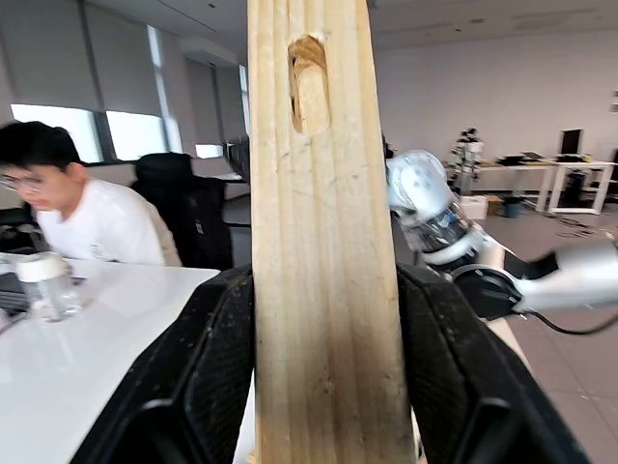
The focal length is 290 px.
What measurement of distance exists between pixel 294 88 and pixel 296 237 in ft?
0.148

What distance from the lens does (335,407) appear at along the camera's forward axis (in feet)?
0.242

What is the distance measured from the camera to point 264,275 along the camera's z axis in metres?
0.081

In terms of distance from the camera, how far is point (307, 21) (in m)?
0.087

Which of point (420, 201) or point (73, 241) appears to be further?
point (73, 241)

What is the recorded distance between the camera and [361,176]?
79mm

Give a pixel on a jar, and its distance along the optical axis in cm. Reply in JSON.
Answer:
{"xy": [43, 284], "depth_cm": 63.6}

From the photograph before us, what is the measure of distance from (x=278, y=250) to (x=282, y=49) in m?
0.060

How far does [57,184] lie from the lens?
85.2 centimetres

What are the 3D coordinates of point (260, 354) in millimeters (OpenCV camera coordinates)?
(-16, 28, 78)

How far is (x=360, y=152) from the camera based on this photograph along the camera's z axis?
0.080 metres

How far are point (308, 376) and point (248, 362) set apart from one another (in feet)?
0.053

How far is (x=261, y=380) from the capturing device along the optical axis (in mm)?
78

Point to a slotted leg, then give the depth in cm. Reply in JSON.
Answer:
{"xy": [323, 243], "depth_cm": 7.8}

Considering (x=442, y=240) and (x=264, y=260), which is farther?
(x=442, y=240)

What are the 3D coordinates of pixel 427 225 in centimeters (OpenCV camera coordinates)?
(10.9, -2.5, 29.5)

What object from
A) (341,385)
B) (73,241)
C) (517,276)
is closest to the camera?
(341,385)

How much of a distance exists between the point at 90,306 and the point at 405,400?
35.06 inches

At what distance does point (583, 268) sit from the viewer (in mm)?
251
